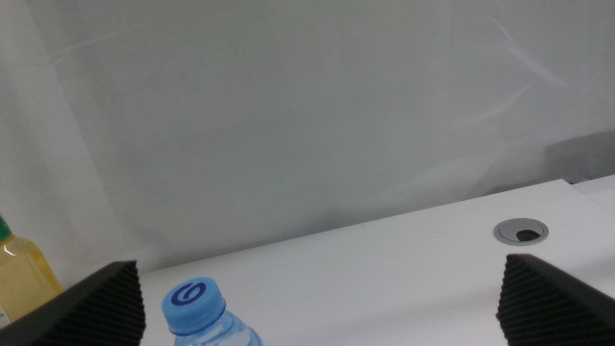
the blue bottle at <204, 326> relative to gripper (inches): 2 to the left, 3 down, 3 forward
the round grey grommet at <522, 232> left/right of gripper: right
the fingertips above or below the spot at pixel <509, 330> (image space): above
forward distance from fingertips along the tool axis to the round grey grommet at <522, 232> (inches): 13
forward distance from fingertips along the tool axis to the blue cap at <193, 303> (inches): 3
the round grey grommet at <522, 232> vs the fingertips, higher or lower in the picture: higher
